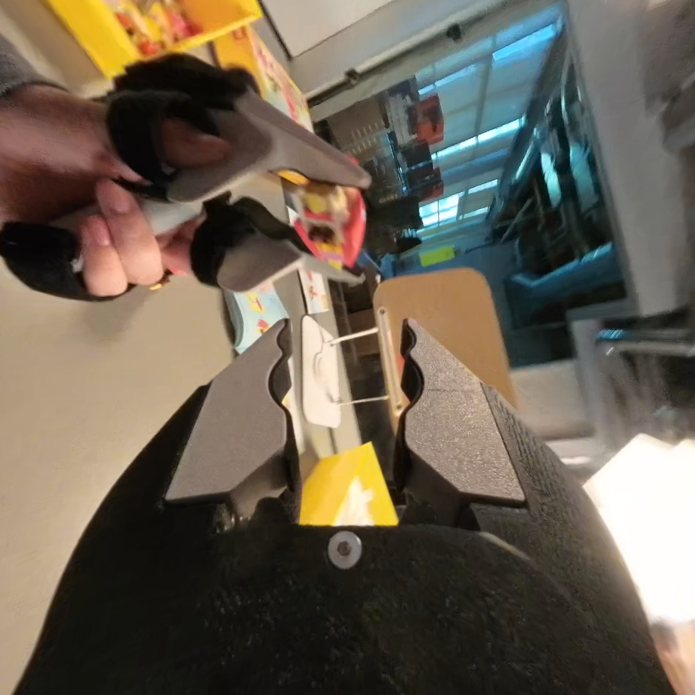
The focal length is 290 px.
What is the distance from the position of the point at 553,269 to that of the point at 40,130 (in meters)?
5.964

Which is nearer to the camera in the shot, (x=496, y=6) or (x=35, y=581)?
(x=35, y=581)

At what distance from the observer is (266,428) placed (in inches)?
3.06

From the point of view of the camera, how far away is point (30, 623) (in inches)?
7.07

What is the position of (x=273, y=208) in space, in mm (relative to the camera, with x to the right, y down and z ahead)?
(-148, -278, 584)

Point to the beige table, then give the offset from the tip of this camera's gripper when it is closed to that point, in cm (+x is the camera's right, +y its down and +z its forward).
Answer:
(94,394), offset (-20.4, 5.2, 8.2)

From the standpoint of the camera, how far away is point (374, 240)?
4562 millimetres

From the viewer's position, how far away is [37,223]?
0.145 m

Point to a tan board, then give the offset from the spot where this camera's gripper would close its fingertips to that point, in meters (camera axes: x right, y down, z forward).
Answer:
[447, 331], offset (0.201, -0.019, 0.428)

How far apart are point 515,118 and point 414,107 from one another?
7.969 ft

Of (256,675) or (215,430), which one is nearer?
(256,675)

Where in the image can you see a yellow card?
(346,488)

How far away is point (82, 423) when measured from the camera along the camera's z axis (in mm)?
224

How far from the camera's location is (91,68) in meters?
0.283

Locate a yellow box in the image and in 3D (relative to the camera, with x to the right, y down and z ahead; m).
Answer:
(158,34), at (-0.237, -0.392, 0.365)

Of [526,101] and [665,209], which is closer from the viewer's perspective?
[665,209]

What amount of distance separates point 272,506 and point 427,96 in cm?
461.2

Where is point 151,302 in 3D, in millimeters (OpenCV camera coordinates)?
(-200, -46, 298)

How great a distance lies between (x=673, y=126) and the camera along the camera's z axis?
7.179 ft

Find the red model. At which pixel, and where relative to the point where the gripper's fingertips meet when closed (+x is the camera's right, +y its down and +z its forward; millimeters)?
[331,221], offset (-7, -43, -23)

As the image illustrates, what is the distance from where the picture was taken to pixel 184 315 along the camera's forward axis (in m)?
0.333

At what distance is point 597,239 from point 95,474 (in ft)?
16.269

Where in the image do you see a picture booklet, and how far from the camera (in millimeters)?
(259, 312), 433 millimeters
